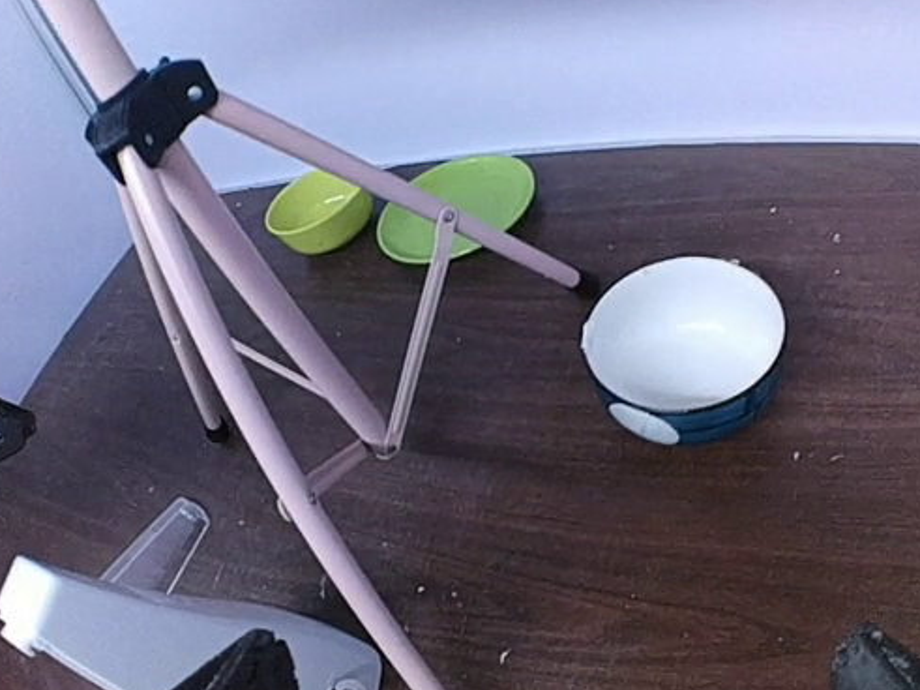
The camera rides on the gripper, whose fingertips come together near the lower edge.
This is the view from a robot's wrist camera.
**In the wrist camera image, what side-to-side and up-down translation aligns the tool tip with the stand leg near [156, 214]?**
Left by 146 mm / up by 47 mm

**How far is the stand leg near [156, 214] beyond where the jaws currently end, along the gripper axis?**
136 mm

